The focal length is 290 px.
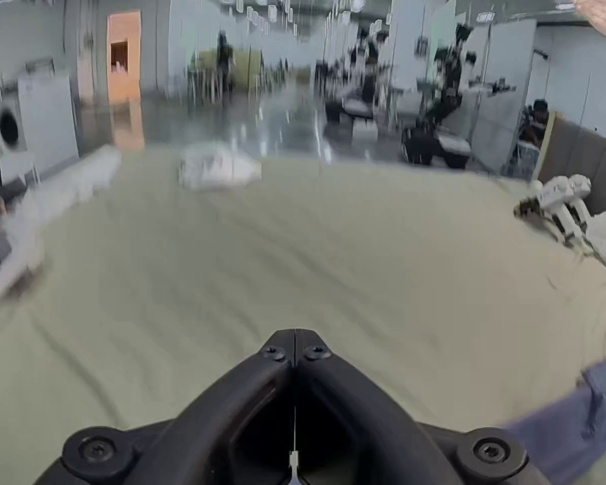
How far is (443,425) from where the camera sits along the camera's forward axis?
10.68 inches

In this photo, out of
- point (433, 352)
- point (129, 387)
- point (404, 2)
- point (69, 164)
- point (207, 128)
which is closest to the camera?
point (129, 387)

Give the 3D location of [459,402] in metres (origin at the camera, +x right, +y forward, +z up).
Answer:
(0.197, 0.295, -0.207)

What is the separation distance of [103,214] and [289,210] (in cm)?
44.8

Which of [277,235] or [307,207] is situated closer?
[277,235]

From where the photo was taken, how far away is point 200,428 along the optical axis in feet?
0.19

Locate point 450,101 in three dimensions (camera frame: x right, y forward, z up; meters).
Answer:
(1.469, 2.327, 1.335)

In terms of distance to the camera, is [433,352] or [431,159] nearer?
[433,352]

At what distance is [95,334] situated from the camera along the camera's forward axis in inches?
12.35

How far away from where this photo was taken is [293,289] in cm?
44.6

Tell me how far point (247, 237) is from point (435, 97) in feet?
9.09

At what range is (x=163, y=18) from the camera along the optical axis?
4654mm

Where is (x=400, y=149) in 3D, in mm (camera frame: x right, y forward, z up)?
(1187, 3183, 1094)

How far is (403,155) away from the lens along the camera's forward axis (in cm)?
299.1

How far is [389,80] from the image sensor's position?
3.57 metres

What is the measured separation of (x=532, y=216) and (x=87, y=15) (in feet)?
27.42

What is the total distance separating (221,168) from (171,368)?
571 millimetres

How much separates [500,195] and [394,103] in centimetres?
351.2

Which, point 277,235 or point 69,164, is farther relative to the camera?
point 69,164

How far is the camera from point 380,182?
88.5 cm

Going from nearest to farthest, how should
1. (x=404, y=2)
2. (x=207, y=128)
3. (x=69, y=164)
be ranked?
(x=69, y=164), (x=207, y=128), (x=404, y=2)

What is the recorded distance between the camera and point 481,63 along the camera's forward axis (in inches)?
106.55

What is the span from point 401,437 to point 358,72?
4.31 metres
